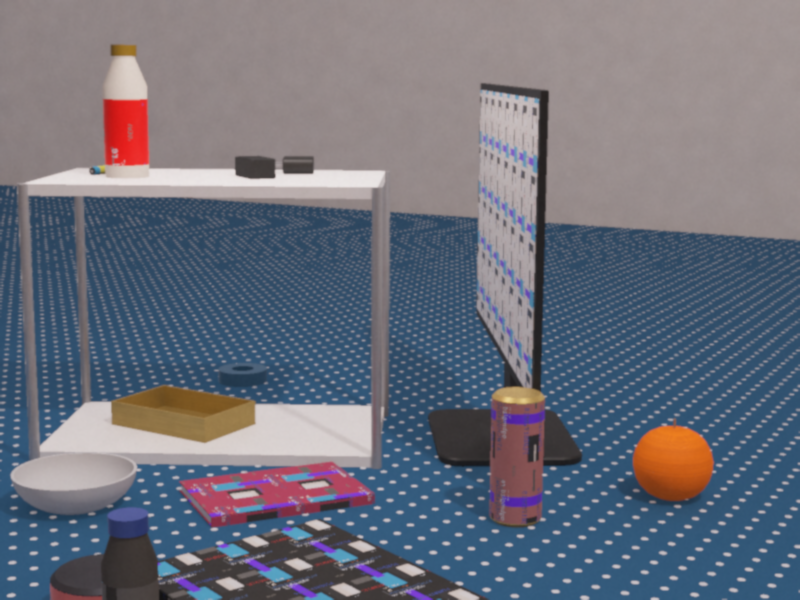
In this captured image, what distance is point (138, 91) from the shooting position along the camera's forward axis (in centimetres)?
148.9

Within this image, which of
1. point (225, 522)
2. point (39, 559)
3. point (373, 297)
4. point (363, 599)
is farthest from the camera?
point (373, 297)

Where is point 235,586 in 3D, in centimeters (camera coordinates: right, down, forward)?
(-12.8, 22.4, 99.6)

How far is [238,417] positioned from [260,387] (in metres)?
0.269

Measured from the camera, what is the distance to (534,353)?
1298mm

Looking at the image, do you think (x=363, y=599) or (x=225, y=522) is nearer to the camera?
(x=363, y=599)

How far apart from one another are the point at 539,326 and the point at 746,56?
2.410 meters

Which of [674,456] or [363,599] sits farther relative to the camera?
[674,456]

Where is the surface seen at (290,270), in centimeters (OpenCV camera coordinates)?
(-24.8, -6.7, 289.0)

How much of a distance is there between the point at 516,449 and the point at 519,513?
6.7cm

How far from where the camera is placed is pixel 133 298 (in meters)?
2.530

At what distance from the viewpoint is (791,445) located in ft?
5.155

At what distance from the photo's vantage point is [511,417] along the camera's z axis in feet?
4.137

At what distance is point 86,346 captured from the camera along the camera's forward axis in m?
1.683

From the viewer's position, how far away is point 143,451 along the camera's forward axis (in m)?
1.484

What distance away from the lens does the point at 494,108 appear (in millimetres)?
1610

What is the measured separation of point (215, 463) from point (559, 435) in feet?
1.382
